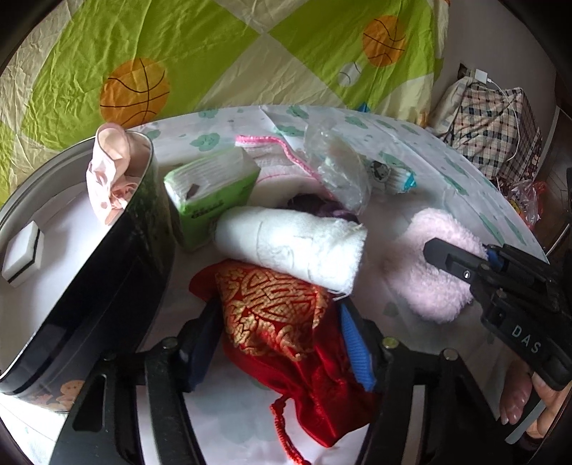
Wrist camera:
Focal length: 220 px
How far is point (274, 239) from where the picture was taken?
102 mm
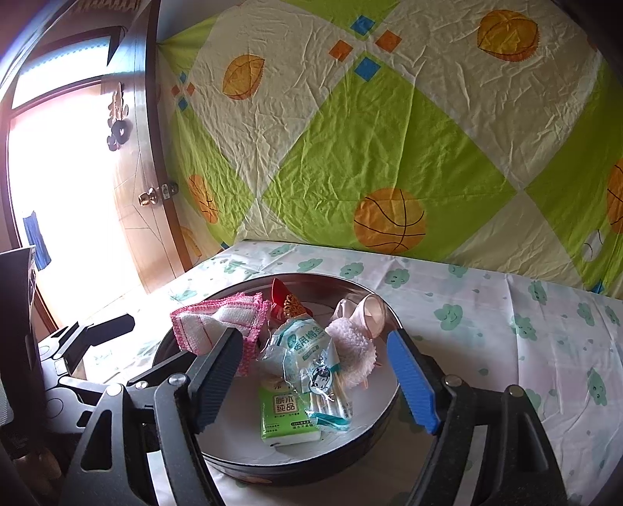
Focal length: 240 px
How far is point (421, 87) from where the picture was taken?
275 mm
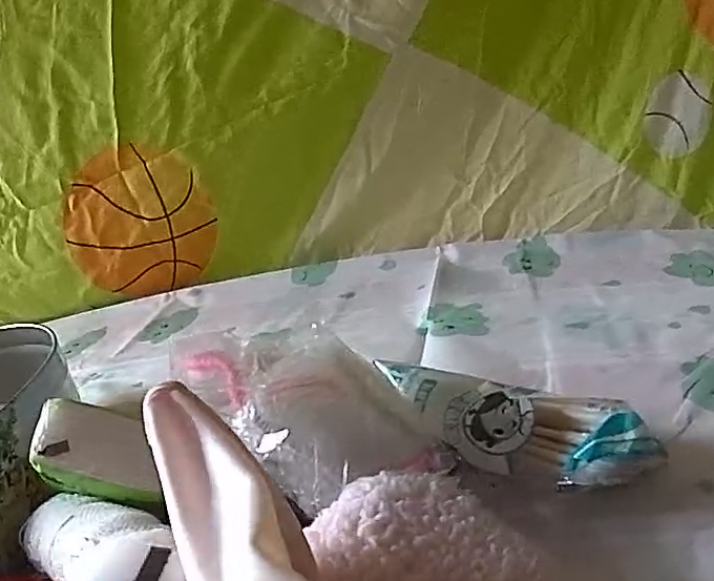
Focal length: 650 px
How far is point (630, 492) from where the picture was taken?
206 mm
